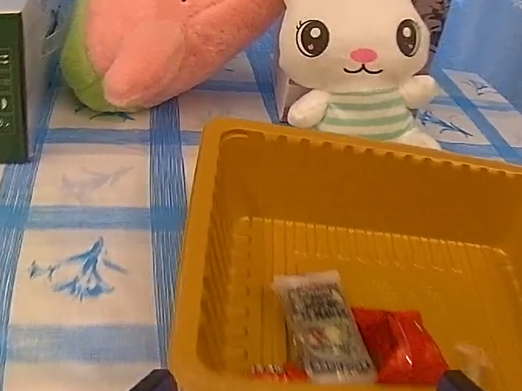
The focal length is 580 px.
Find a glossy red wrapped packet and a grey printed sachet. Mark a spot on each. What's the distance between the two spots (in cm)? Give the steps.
Glossy red wrapped packet: at (401, 345), depth ≈ 31.5 cm
Grey printed sachet: at (323, 328), depth ≈ 33.0 cm
Offset across the image ≈ 4.3 cm
Depth offset = 33.0 − 31.5 = 1.5 cm
Total distance = √(offset across the image² + depth offset²) = √(4.3² + 1.5²) = 4.6 cm
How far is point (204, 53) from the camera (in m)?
0.48
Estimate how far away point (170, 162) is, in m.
0.46
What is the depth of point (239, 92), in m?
0.58
